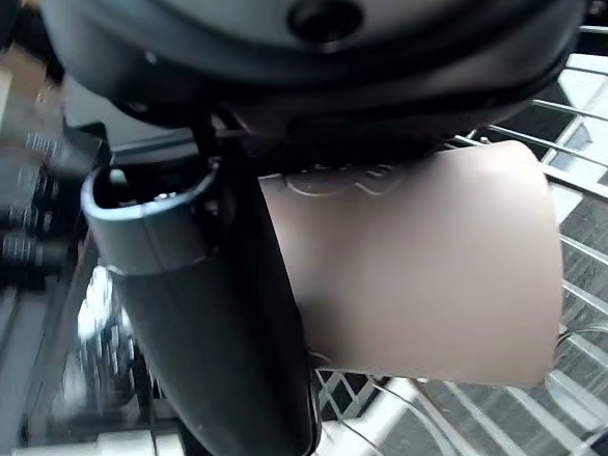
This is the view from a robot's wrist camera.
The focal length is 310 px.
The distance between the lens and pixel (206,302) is 0.062 meters.
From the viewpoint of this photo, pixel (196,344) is 0.066 meters away.
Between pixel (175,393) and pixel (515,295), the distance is 0.088 meters.
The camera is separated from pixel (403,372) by 0.089 meters.
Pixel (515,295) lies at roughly 0.080 meters from the camera.
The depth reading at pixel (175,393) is 0.073 meters.
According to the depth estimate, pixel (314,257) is 0.086 meters from the camera.
